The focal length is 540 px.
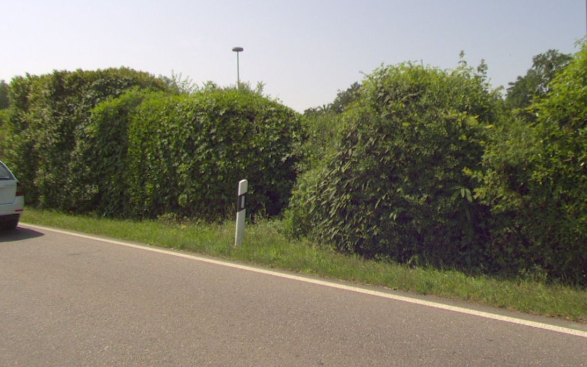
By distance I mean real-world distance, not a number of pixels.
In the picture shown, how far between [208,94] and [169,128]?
1.02 metres

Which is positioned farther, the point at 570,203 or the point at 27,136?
the point at 27,136

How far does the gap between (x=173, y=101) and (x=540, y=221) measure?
803 cm

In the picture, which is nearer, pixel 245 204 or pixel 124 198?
pixel 245 204

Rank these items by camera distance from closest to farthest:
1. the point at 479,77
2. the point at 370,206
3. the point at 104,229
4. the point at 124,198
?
1. the point at 479,77
2. the point at 370,206
3. the point at 104,229
4. the point at 124,198

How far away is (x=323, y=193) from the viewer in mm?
7965

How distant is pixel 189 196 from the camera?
10524mm

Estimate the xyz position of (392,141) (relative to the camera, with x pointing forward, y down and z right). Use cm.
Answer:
(658, -52, 124)

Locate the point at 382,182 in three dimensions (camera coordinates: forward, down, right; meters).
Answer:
(6.79, -0.02, 1.15)

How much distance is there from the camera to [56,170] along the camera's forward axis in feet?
43.1

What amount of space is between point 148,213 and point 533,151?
818cm

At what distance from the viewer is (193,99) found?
36.0 ft

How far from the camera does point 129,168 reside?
11.7m

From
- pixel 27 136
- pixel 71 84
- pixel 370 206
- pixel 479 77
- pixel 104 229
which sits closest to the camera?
pixel 479 77

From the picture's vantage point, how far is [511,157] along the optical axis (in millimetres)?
5604

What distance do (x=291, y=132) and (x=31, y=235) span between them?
525 cm

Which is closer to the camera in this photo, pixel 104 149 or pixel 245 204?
pixel 245 204

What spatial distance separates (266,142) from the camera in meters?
9.71

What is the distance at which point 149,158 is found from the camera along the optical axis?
11090mm

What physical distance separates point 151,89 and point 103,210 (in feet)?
9.54

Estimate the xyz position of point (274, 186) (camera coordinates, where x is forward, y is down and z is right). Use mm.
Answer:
(9632, 43, -334)

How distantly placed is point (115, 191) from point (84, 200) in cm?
116

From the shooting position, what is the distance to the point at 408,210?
6.56m
